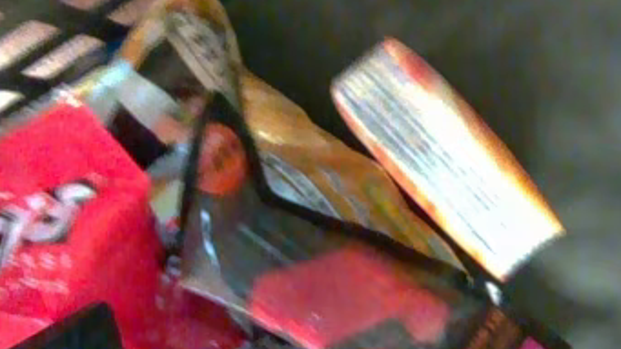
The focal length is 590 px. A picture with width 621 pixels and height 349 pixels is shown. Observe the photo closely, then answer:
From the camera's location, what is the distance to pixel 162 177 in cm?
17.6

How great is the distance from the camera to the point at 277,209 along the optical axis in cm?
18.1

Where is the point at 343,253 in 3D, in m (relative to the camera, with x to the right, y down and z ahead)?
(0.011, 0.024, 0.182)

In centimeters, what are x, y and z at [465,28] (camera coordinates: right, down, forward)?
(5.6, -5.3, 20.6)

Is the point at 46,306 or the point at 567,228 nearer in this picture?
the point at 46,306

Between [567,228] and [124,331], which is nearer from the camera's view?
[124,331]

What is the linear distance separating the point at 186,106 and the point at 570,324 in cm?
15.6

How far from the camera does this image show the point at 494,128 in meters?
0.209

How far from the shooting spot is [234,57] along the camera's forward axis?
7.28 inches

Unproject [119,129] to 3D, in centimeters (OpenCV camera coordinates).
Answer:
(-5.5, -1.4, 18.2)

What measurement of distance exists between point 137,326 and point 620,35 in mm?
181

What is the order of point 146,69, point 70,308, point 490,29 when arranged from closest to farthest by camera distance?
point 70,308 < point 146,69 < point 490,29

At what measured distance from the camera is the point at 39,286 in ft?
0.521

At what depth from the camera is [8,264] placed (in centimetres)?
16.5

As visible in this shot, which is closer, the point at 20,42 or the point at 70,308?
the point at 70,308

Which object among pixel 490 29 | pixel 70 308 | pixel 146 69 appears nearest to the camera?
pixel 70 308

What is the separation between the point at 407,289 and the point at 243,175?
6.1 cm

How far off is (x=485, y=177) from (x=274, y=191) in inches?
2.50

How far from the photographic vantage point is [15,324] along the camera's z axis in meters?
0.161

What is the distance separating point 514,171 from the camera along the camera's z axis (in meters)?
0.165

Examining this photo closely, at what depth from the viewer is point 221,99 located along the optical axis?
17.6 cm

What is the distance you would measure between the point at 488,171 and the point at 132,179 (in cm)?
9.4

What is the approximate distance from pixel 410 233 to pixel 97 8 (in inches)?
4.84
